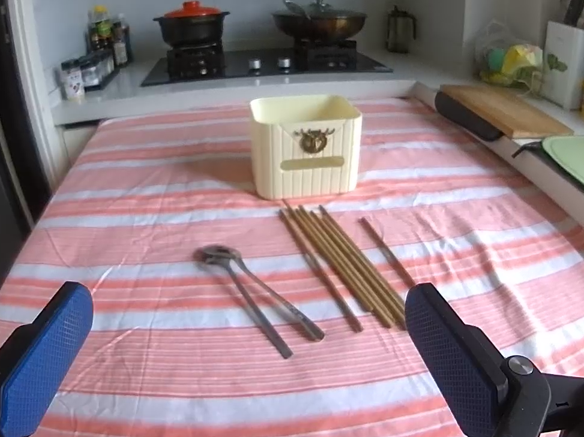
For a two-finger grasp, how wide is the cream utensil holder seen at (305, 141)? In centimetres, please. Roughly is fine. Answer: Just about 16 cm.
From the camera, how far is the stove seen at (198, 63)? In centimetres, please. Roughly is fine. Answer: I'd estimate 113 cm.
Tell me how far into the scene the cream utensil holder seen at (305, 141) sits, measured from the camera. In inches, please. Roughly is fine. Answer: Roughly 20 in.
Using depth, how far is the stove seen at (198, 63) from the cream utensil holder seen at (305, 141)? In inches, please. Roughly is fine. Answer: 29 in or so.
